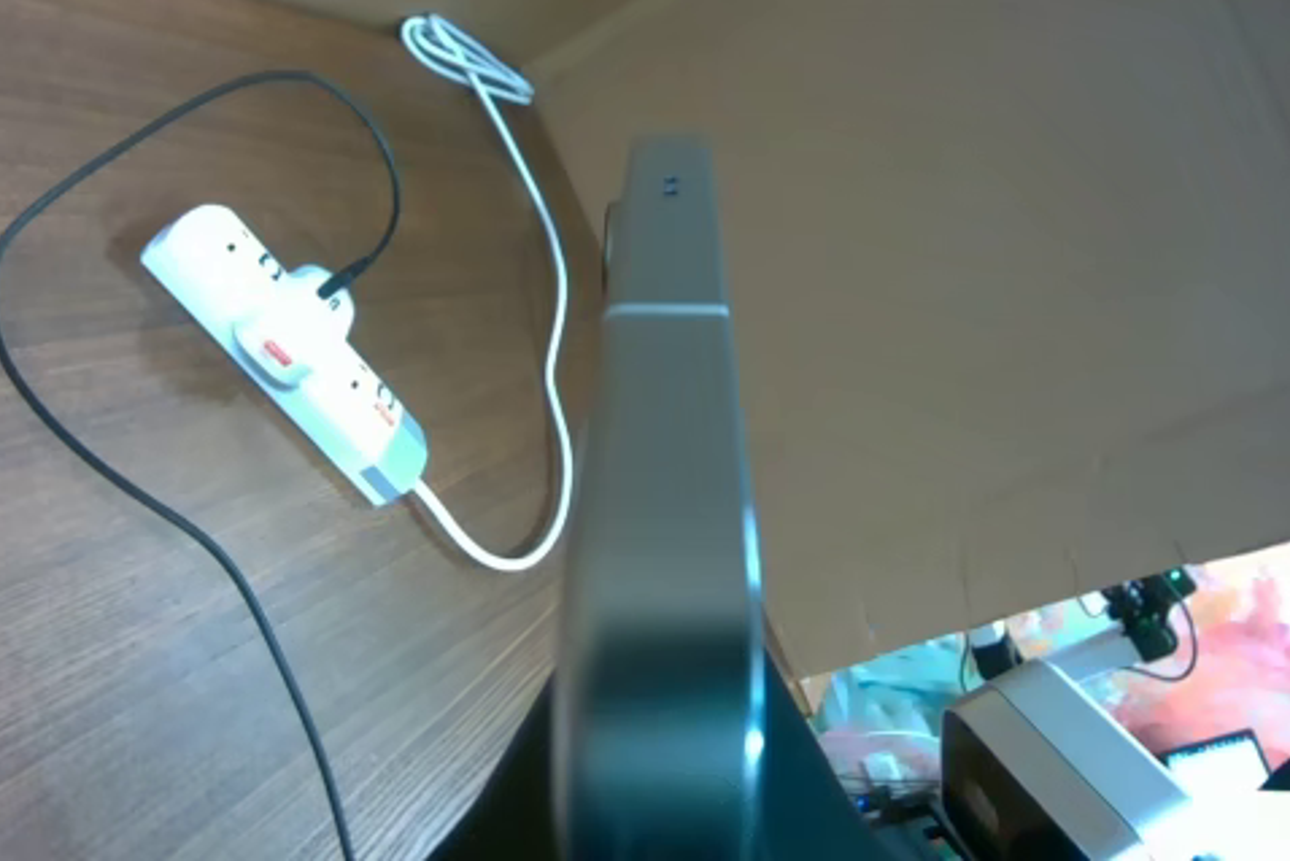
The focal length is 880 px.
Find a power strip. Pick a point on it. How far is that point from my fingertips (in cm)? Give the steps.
Where the fingertips would meet: at (644, 687), depth: about 9.5 cm
Power strip: at (279, 330), depth: about 47.1 cm
Ahead = object depth - fingertip depth = 47.1 - 9.5 = 37.6 cm
Right of the fingertips: about -20.1 cm
Down from the fingertips: about -6.0 cm
Total distance = sqrt(ahead^2 + right^2 + down^2) = sqrt(37.6^2 + (-20.1)^2 + (-6.0)^2) = 43.1 cm
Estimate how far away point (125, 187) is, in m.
0.483
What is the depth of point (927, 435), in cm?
93.1
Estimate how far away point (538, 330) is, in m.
0.826
